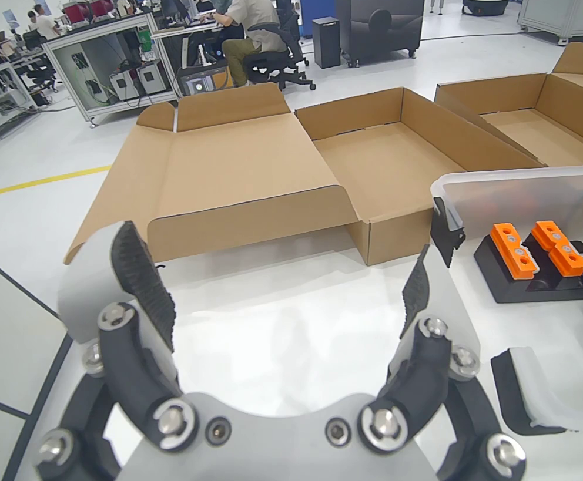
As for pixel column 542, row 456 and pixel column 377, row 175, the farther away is pixel column 377, row 175.
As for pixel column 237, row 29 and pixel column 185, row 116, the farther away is pixel column 237, row 29.
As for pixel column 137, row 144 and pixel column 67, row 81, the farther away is pixel column 67, row 81.
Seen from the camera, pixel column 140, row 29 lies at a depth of 279.9 centimeters.
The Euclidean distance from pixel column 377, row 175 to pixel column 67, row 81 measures 360.8 centimeters.
